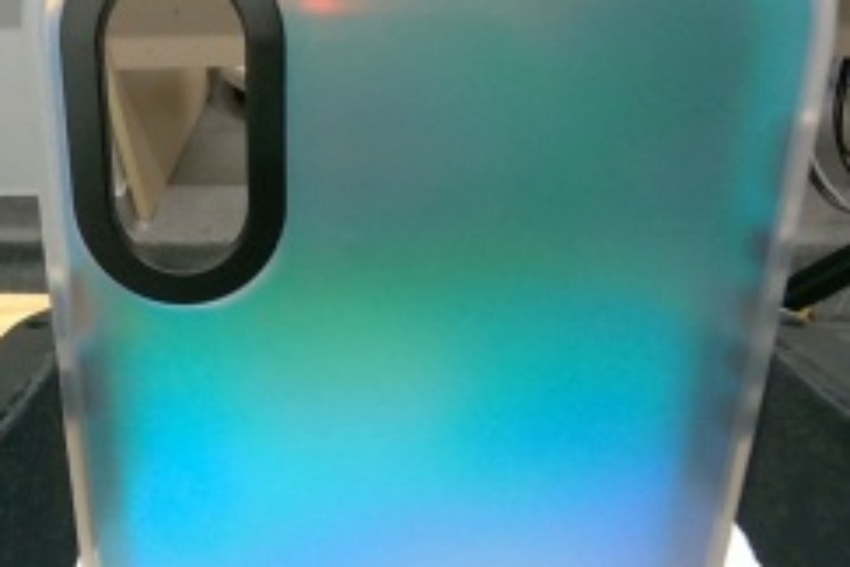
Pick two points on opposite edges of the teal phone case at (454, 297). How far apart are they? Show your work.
Real size ≈ 6.8 cm
Opposite edges: (54, 297), (778, 297)
Size in pixels = 778 - 54 = 724 px
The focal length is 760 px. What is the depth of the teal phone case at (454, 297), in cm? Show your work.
Depth = focal length × real size / size in pixels = 760 × 6.8 / 724 = 7.1 cm
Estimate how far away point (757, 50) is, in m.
0.063
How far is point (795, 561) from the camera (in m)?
0.078
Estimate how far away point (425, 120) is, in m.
0.065
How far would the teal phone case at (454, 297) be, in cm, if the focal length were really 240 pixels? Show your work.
Depth = focal length × real size / size in pixels = 240 × 6.8 / 724 = 2.3 cm
